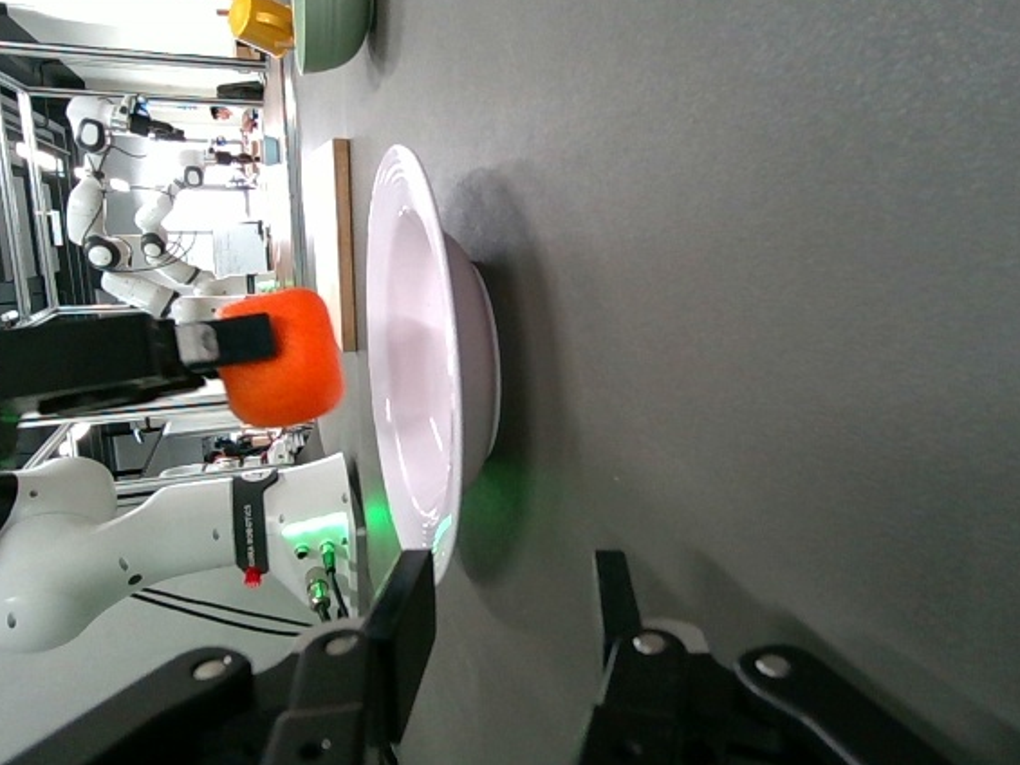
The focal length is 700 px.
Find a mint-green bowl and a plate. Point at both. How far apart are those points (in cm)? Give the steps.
Mint-green bowl: pixel (333, 6), depth ≈ 53.0 cm
Plate: pixel (434, 350), depth ≈ 39.4 cm
Difference in the image plane ≈ 28.2 cm
Depth difference = 53.0 − 39.4 = 13.6 cm
Straight-line distance = √(difference in the image plane² + depth difference²) = √(28.2² + 13.6²) = 31.3 cm
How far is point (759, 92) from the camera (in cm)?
15.0
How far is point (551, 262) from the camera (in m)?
0.259
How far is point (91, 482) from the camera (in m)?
0.780
